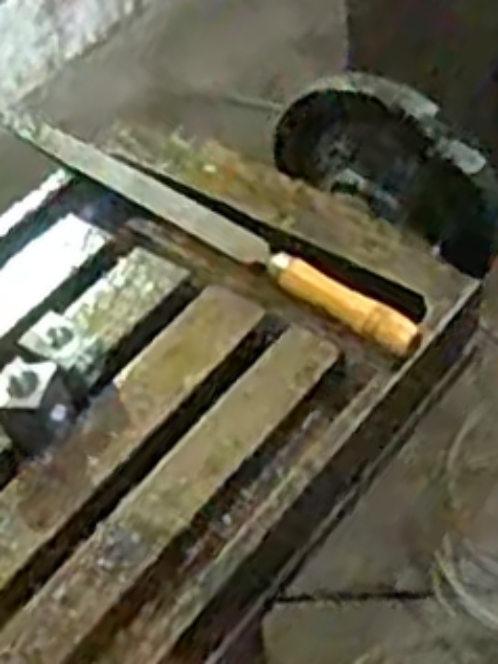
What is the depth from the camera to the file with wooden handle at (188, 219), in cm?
64.3
